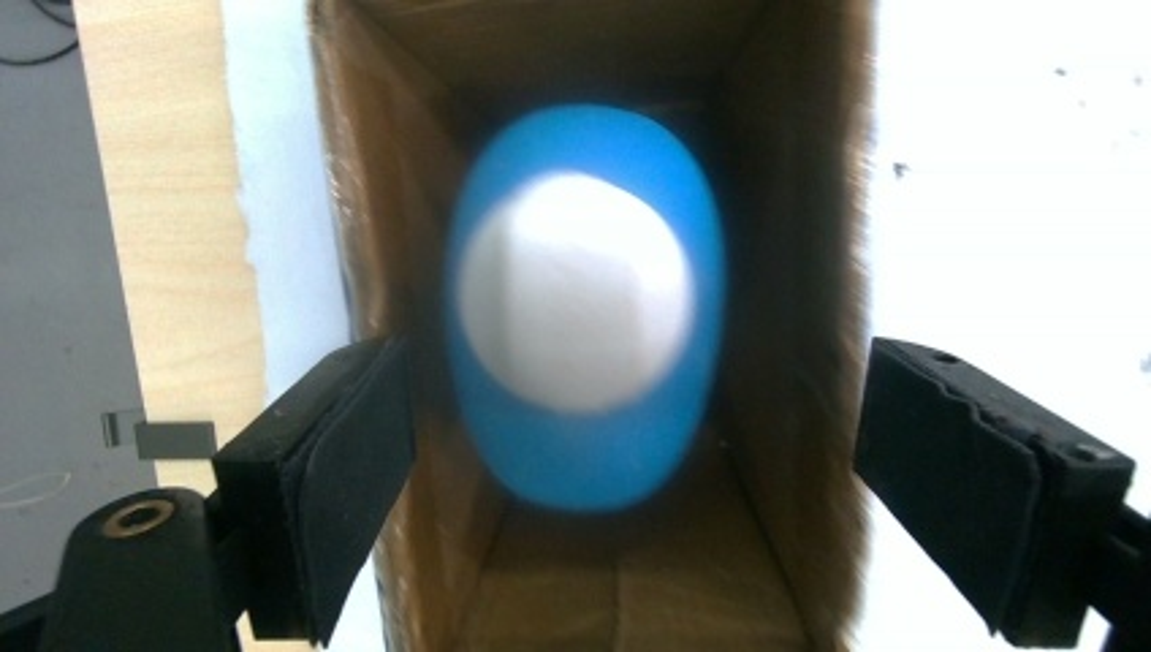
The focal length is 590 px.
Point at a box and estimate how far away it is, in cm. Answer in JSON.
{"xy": [718, 569], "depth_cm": 15.4}
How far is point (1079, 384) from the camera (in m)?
0.267
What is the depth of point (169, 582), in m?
0.053
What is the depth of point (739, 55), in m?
0.182
